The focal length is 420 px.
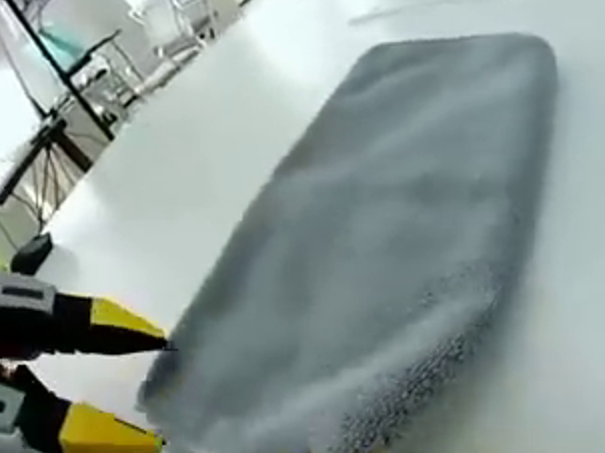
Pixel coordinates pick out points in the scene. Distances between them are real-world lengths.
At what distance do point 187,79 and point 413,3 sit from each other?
0.473 metres

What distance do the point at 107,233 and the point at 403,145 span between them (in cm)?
36.5

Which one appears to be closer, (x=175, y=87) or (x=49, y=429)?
(x=49, y=429)

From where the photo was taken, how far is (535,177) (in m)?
0.209

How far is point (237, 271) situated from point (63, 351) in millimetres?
117

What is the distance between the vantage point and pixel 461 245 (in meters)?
0.188

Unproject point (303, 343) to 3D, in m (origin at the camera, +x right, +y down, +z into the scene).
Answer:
(0.000, 0.056, 0.197)

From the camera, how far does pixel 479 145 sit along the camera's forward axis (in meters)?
0.226

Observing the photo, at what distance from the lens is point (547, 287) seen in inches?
6.57

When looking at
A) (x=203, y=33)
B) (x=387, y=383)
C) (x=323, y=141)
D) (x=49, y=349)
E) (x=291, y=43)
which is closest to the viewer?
(x=387, y=383)

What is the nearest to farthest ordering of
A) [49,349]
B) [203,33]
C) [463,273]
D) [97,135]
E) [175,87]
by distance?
[463,273], [49,349], [175,87], [97,135], [203,33]

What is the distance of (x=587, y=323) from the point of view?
14.6 cm

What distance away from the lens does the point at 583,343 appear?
0.141 m

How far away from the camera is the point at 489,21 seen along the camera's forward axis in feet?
1.220

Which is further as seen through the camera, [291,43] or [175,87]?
[175,87]

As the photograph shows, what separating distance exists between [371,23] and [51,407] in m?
0.540

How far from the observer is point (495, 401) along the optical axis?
5.74 inches

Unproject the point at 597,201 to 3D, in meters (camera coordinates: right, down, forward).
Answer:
(0.152, -0.017, 0.181)

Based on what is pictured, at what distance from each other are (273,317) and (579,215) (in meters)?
0.169

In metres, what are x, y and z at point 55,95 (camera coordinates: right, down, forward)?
(-1.758, -0.972, 2.540)

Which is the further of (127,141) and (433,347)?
(127,141)

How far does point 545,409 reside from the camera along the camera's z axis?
0.435 ft

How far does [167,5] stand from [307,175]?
3.544 m
